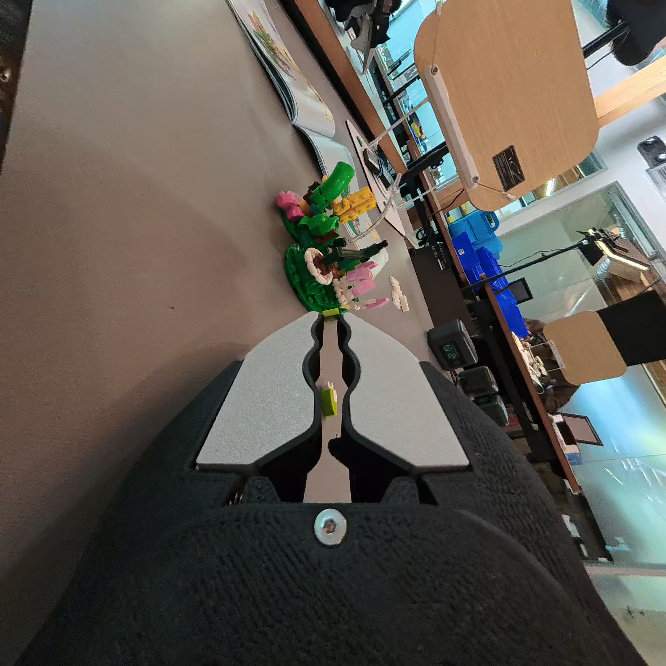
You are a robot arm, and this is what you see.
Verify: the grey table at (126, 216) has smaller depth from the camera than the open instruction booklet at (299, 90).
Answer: Yes
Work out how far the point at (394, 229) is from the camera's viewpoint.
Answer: About 59.2 centimeters
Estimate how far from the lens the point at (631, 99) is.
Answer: About 209.9 centimeters
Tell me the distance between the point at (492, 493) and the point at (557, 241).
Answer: About 441.5 centimeters
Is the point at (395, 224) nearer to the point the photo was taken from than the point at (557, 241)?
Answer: Yes
